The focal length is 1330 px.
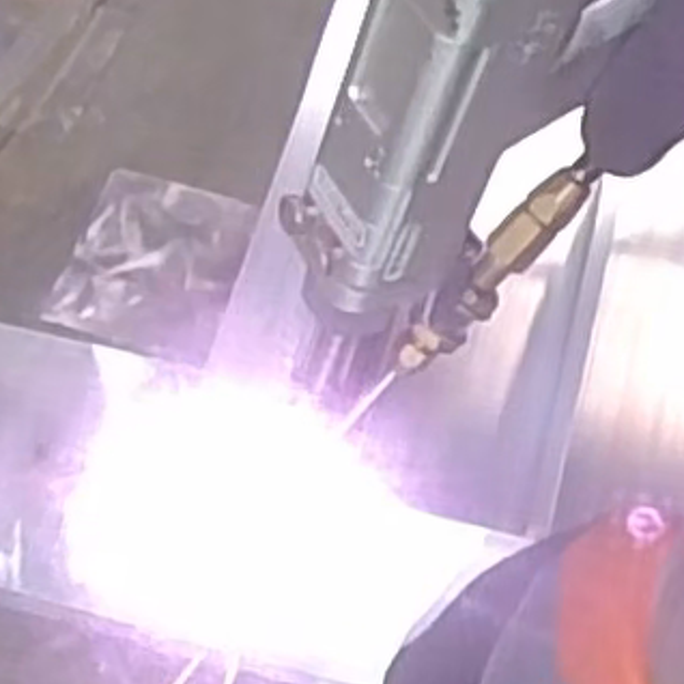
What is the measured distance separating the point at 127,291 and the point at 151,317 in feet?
0.073

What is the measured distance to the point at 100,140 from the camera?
4.932ft

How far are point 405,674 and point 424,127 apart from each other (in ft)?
0.622

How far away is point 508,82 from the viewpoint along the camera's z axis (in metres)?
0.301

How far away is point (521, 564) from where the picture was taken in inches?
15.57

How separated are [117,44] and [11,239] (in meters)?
0.273

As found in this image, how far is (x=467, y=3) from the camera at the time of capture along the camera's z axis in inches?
10.81

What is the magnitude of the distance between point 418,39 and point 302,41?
132.5cm

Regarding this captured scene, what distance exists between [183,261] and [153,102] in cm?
85.9

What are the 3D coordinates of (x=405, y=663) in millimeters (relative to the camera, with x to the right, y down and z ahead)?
(20, 98, 418)

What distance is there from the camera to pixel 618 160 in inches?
12.90

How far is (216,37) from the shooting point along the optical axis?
1575 mm

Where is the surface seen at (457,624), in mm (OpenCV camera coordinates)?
(35, 84, 406)

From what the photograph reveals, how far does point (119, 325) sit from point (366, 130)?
40.6 cm

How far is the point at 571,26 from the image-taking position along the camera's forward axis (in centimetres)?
29.7

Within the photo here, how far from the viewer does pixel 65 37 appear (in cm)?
156.3

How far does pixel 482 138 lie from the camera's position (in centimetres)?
31.1

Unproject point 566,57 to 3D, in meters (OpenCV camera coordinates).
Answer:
(0.052, -0.066, 0.304)
